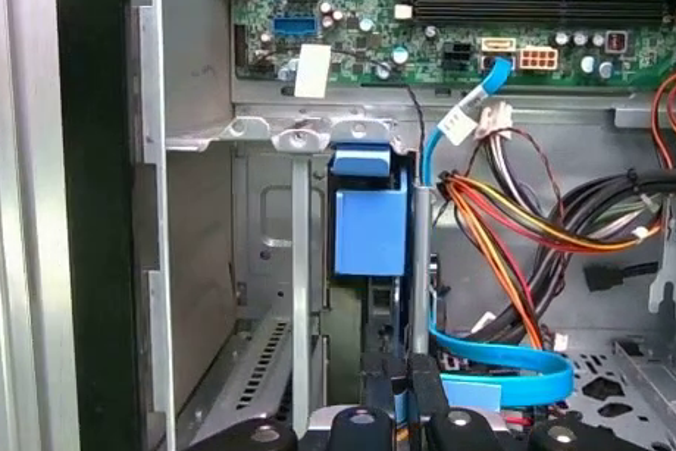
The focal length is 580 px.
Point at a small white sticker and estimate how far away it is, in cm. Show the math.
Pixel: (315, 55)
Edge pixels: (309, 97), (317, 44)
Size in the image = √((317 − 309)² + (97 − 44)²) = 54 px
Actual size ≈ 2.4 cm
Distance = focal length × actual size / size in the image = 580 × 2.4 / 54 = 25.8 cm
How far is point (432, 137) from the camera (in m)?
0.262
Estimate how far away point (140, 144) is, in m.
0.166
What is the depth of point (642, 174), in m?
0.271
